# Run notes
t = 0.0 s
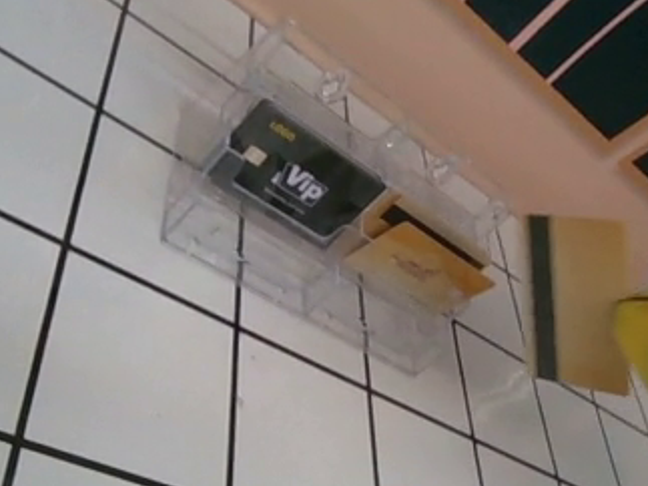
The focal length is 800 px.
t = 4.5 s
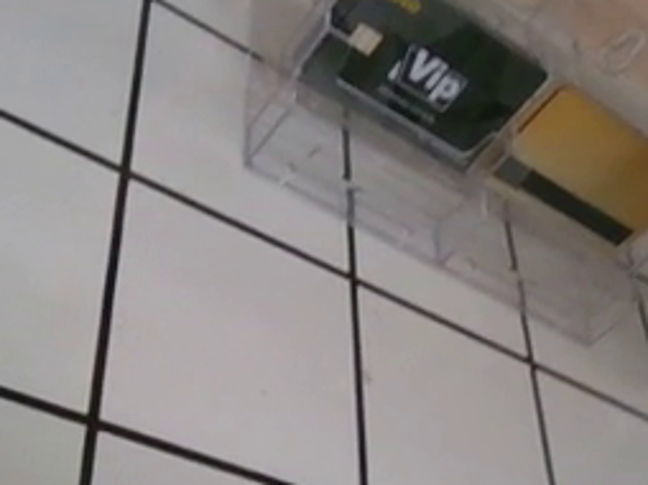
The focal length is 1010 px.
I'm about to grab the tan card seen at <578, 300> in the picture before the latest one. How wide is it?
38 mm

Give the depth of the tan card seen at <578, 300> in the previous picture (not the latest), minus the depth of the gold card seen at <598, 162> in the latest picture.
-68 mm

